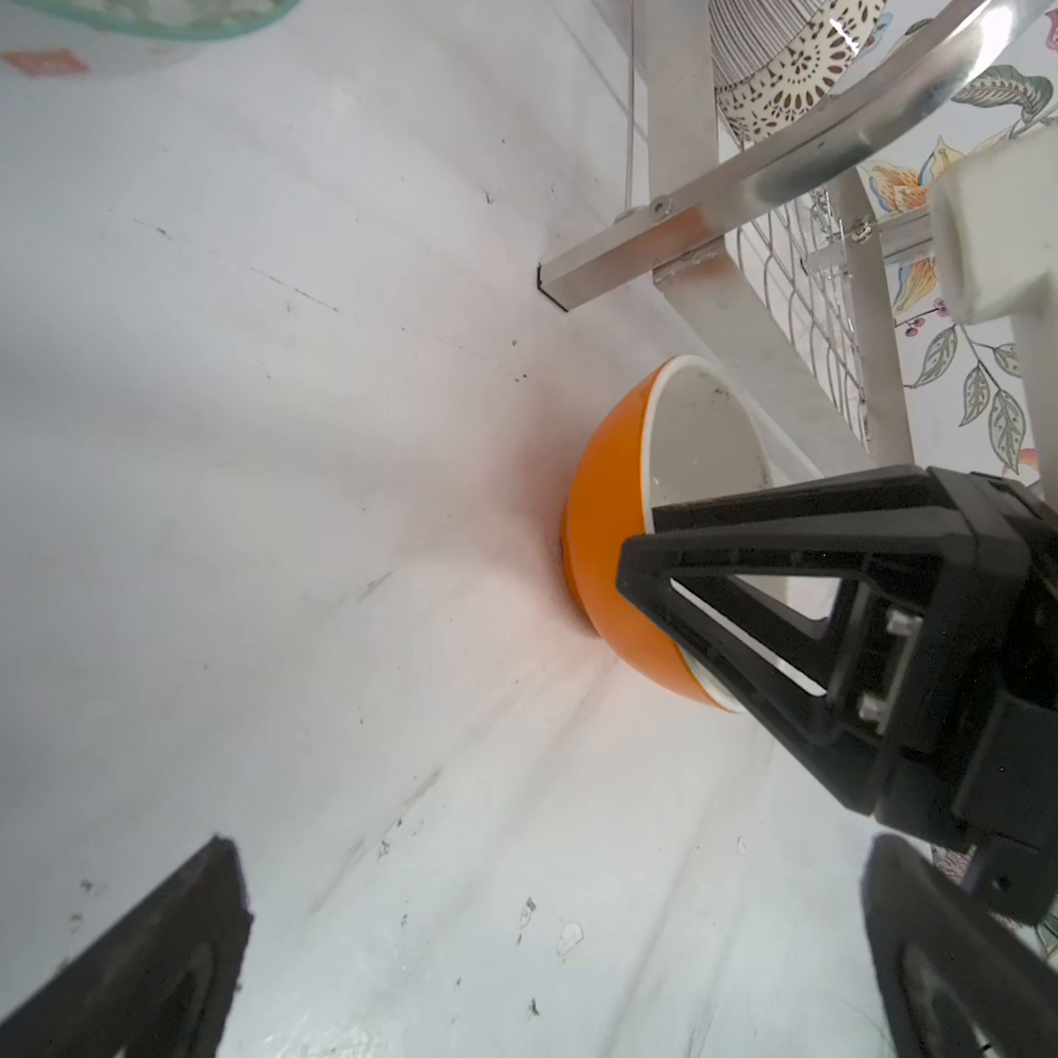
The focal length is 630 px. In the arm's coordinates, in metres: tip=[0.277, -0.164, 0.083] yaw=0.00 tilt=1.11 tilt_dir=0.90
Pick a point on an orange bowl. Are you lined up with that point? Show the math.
Orange bowl: pixel (601, 534)
Going straight down, the gripper lands at: (279, 834)
Offset right in the image ≈ 0.075 m
Offset up in the image ≈ 0.074 m
Image right, in the arm's axes = (cos(yaw), sin(yaw)) = (cos(0.00), sin(0.00)) = (1.000, 0.000)
Image up, in the arm's axes = (-sin(yaw), cos(yaw)) = (0.000, 1.000)
Move = offset right * image right + offset up * image up = 0.075 * (1.000, 0.000) + 0.074 * (0.000, 1.000) = (0.075, 0.074) m
New position = tip + move = (0.277, -0.164) + (0.075, 0.074) = (0.352, -0.090) m
Distance to move = sqrt(0.075^2 + 0.074^2) = 0.105 m
Lined up (within 0.02 m)? 0.105 >= 0.02, so no
